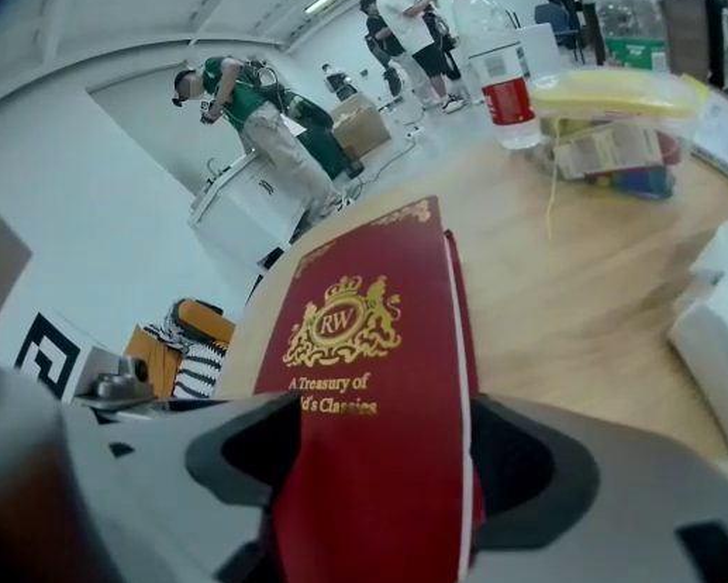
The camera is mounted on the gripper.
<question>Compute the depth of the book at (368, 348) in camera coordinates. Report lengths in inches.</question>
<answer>4.2 in, roughly.</answer>
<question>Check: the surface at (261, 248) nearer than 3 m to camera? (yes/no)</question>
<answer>yes</answer>
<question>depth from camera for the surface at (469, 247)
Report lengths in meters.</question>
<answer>It's roughly 0.172 m from the lens.</answer>
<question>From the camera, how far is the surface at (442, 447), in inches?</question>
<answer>The depth is 2.5 in.</answer>
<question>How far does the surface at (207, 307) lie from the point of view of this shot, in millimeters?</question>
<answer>About 782 mm.</answer>
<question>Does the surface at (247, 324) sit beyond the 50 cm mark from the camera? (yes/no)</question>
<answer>no</answer>
